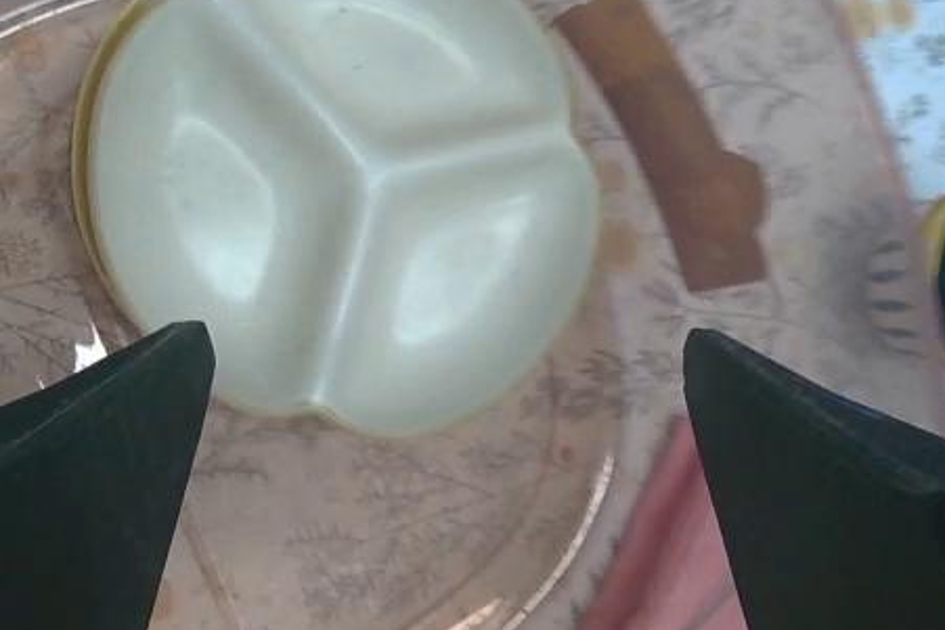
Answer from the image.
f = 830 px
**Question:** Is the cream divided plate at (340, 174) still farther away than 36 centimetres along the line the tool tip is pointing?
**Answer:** nope

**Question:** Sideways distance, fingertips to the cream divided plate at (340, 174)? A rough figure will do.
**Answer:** left by 0.04 metres

